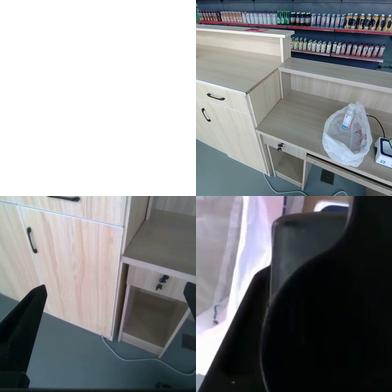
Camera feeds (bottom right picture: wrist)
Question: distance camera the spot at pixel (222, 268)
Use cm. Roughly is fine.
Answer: Close to 34 centimeters.

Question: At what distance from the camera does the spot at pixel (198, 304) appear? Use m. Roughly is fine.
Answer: It's 0.36 meters away.

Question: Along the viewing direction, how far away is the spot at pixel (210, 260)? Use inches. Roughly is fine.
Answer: Its depth is about 14 inches.

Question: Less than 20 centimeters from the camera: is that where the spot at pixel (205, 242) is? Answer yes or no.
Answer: No.

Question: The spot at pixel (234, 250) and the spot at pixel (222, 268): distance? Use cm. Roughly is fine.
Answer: It's about 2 centimeters.

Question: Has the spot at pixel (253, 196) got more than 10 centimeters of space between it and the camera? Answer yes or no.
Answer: Yes.

